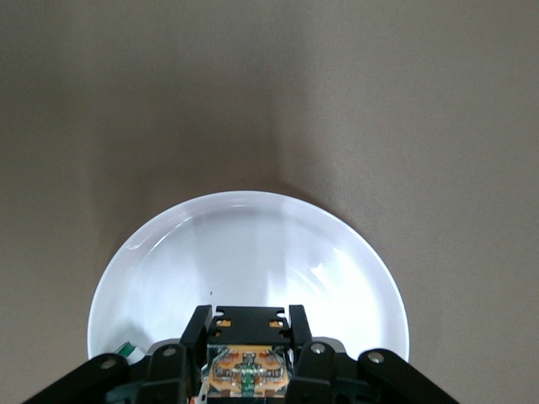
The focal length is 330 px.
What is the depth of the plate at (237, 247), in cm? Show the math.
Actual span ≈ 16.5 cm
Edge pixels: (103, 273), (390, 276)
Span in the image = √((390 - 103)² + (276 - 273)²) = 287 px
Distance = focal length × actual span / span in the image = 330 × 16.5 / 287 = 19.0 cm
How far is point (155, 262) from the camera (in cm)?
19.4
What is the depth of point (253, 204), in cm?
18.4
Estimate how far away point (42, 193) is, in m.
0.20
